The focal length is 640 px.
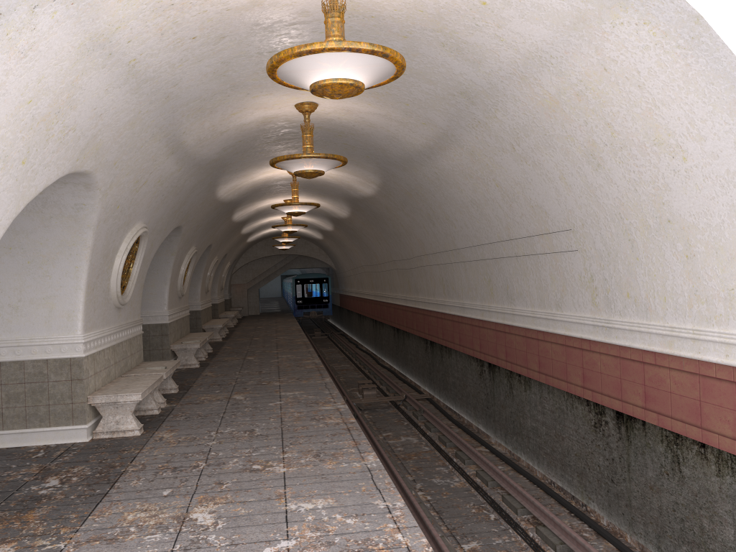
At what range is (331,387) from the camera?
1032cm

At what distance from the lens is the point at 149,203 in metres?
8.77

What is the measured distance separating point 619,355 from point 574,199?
1.64 metres

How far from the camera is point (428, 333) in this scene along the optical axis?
14.3 metres

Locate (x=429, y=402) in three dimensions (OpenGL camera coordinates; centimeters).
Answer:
(133, -275, -1381)

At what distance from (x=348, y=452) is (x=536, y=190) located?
3.54m

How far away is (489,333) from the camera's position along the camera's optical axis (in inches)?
403

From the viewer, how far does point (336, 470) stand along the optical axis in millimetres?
5822

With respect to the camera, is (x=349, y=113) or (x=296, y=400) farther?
(x=296, y=400)

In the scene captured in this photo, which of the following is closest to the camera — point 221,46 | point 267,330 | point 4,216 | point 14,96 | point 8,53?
point 8,53

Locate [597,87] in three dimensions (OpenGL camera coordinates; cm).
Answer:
(181, 148, -501)

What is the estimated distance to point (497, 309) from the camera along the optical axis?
32.1 ft

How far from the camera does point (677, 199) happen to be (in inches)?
198

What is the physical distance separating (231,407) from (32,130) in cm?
530

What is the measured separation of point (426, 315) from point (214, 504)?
31.9 feet

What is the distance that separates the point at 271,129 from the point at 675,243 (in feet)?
19.5

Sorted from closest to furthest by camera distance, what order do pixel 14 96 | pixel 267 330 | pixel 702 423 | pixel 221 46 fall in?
pixel 14 96 < pixel 702 423 < pixel 221 46 < pixel 267 330

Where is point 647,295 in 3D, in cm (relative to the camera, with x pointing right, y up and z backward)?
(254, -17, -579)

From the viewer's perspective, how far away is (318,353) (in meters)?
22.1

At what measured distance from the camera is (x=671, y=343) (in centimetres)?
549

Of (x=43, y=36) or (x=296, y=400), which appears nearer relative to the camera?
(x=43, y=36)

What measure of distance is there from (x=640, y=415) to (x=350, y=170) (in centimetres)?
774
